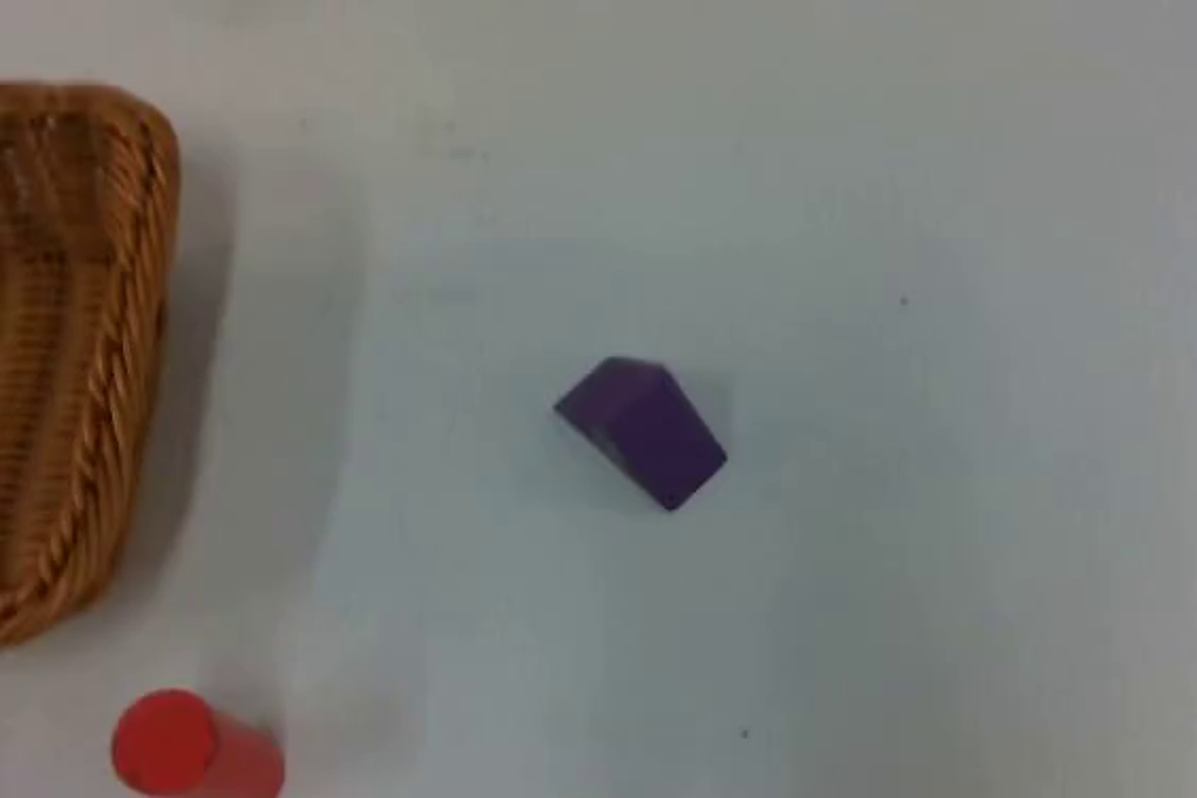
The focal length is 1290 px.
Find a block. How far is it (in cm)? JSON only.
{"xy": [629, 404], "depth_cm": 41.2}
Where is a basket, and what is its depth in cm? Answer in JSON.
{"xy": [88, 153], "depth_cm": 44.5}
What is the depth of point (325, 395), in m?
0.462
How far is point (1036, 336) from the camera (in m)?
0.460
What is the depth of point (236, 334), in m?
0.473
